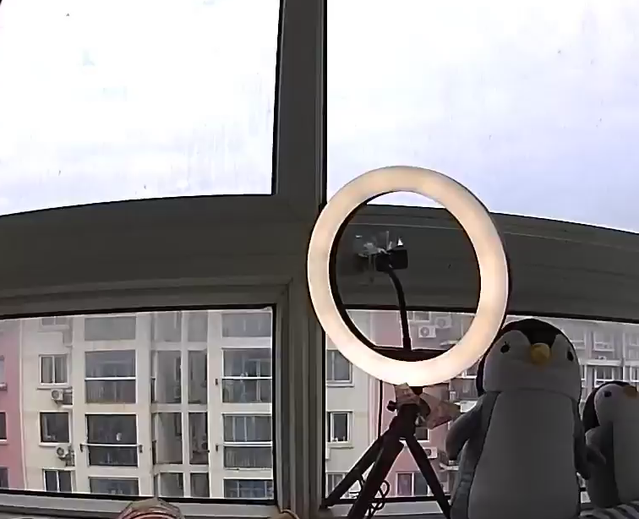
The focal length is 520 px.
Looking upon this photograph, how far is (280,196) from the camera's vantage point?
744 millimetres

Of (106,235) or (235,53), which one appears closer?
(106,235)

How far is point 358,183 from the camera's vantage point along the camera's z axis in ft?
2.001

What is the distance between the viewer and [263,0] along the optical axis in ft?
2.803

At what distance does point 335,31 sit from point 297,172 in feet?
1.031

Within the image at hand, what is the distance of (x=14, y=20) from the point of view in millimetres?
844

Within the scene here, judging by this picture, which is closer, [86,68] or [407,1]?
[86,68]

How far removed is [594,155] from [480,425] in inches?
22.05

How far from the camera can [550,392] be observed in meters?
0.622

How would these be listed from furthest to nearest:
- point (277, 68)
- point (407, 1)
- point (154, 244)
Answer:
point (407, 1) > point (277, 68) > point (154, 244)

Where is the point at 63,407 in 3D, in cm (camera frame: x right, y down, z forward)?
(-40.2, 20.9, 72.2)

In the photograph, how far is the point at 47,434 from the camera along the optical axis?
71.1 cm

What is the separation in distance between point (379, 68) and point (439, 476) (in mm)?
664

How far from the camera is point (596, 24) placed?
0.941 m

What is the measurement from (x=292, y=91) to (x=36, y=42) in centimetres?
51.1

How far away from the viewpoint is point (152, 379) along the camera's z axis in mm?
738

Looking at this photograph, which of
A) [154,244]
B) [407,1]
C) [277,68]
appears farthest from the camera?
[407,1]

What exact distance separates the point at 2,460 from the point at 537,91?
44.43 inches

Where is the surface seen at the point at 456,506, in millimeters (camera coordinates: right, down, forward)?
(184, 319, 615)

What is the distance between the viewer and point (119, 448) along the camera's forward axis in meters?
0.714

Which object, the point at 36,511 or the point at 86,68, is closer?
the point at 36,511

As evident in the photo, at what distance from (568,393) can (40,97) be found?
959mm

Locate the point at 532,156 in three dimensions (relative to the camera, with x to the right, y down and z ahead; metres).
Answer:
(0.363, -0.197, 0.850)
